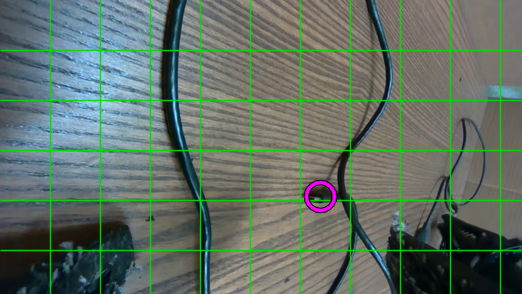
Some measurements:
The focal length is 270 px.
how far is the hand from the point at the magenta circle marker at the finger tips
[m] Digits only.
0.092

